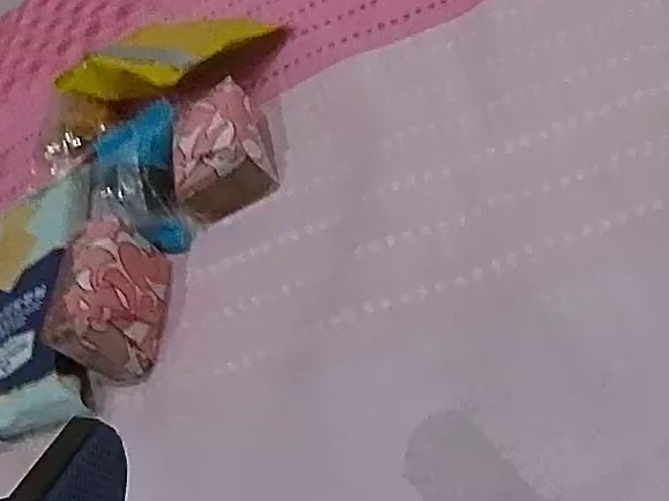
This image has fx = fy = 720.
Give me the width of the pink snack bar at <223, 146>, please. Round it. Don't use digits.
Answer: Four centimetres.
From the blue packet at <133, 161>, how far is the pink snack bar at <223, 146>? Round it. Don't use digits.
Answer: Four centimetres.
